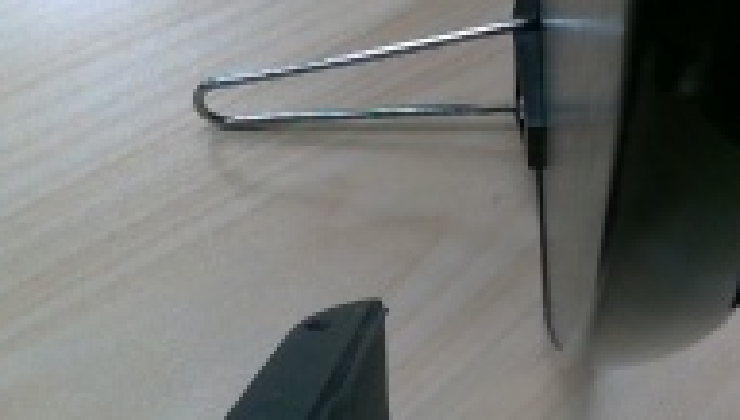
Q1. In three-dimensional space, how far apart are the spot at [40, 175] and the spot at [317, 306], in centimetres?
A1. 6 cm.

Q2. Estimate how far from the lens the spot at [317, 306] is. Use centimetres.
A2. 17 cm.

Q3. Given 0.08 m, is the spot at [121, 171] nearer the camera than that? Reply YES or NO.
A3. NO.

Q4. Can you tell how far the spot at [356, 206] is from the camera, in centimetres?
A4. 18 cm.

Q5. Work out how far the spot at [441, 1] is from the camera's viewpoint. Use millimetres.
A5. 225 mm.

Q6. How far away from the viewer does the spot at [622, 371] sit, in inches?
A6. 6 in.

